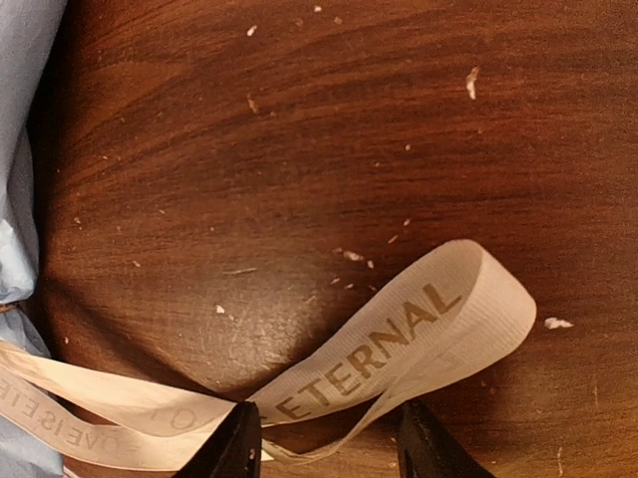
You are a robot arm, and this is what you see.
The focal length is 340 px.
What's the spatial distance between the spot at (556, 17) and the spot at (153, 301)?
A) 10.4 centimetres
B) 16.3 centimetres
-> B
Checking: how far is the spot at (95, 197) from my camera right now?
A) 2.6 centimetres
B) 5.6 centimetres
C) 12.0 centimetres
D) 25.8 centimetres
-> C
From where the camera is, is the spot at (544, 285) the more distant one compared to the spot at (153, 301)?
A) Yes
B) No
-> B
From the camera's point of view, is the spot at (420, 400) more than 20 centimetres away?
A) Yes
B) No
-> B
Depth to the spot at (469, 302), please.
A) 7.4 centimetres
B) 3.9 centimetres
-> A
How far into the scene is the spot at (556, 17), counting from the camera?
A) 13.9 centimetres
B) 6.4 centimetres
C) 30.3 centimetres
-> B
What's the distance to the spot at (436, 305) from the camera position?
A) 4.6 centimetres
B) 8.1 centimetres
C) 2.6 centimetres
-> B
